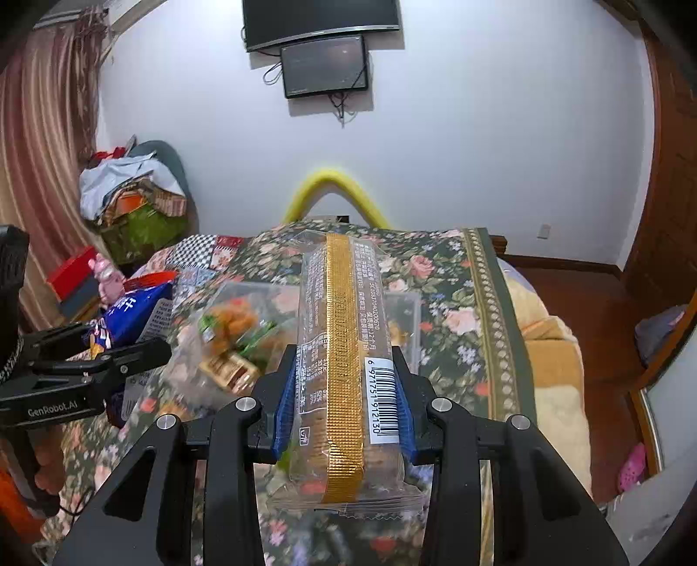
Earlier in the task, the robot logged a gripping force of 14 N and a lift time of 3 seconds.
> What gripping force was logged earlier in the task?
The logged gripping force was 14 N.
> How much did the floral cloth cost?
The photo doesn't show a price, so I can't tell what the floral cloth cost.
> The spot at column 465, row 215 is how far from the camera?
Around 1.278m.
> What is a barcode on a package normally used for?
Being scanned to identify the product
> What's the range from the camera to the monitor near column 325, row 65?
Around 0.871m.
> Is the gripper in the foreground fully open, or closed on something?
Closed on a package
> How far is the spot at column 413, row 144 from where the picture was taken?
Around 1.110m.
